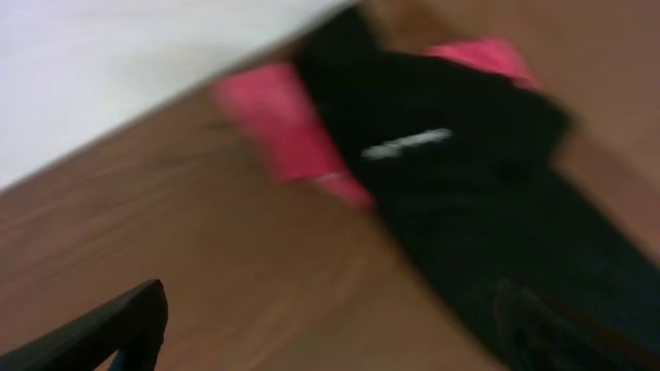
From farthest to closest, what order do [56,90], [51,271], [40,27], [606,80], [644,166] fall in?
1. [606,80]
2. [644,166]
3. [51,271]
4. [56,90]
5. [40,27]

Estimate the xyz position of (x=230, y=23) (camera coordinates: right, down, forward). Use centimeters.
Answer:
(-11.8, -19.7, 40.8)

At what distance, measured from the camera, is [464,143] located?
1.352ft

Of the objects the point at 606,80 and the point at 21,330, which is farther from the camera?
the point at 606,80

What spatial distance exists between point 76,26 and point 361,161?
31.3 centimetres

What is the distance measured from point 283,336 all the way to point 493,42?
18.86 inches

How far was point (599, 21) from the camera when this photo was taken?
0.444m

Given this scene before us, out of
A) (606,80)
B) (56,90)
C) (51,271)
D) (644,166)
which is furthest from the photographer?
(606,80)

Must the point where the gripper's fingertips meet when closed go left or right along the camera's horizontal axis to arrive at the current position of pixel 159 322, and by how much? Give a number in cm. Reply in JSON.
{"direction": "left", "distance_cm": 4.6}

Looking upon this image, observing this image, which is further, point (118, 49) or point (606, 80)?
point (606, 80)

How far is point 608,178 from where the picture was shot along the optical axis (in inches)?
15.55

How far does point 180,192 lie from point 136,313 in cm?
35.0

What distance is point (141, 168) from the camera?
419mm

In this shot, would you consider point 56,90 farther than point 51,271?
No

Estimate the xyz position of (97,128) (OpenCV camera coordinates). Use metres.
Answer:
(-0.284, -0.069, 0.410)

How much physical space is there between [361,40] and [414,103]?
5.20 inches

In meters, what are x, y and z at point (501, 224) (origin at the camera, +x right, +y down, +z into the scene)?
(0.196, 0.045, 0.373)

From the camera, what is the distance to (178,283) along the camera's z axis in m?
0.362

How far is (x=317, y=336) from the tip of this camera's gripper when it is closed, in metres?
0.270

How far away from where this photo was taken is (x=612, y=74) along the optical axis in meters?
0.433

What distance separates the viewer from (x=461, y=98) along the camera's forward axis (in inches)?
17.31

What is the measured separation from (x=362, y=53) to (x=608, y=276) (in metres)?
0.398

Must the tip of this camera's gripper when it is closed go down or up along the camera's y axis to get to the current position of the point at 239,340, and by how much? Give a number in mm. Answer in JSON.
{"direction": "down", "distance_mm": 124}

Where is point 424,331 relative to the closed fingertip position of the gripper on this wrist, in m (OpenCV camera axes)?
(0.098, 0.113, 0.240)

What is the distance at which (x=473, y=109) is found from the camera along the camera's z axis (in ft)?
1.418

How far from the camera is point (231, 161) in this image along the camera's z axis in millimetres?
421

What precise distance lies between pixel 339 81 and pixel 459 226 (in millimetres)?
243
